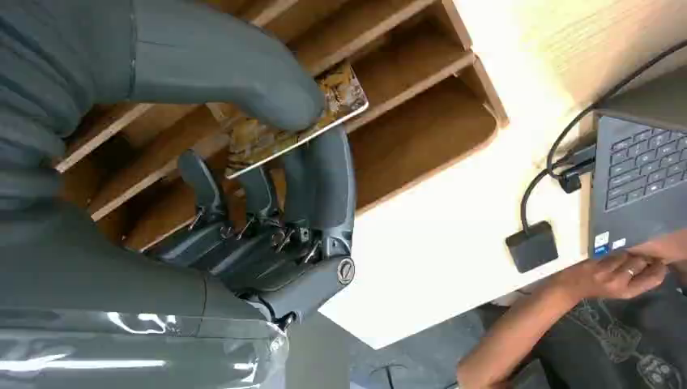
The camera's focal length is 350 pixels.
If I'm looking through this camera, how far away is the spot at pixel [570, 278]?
45.7 centimeters
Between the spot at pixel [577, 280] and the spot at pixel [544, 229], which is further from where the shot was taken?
the spot at pixel [577, 280]
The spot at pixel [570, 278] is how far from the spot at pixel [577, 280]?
0.8 centimeters
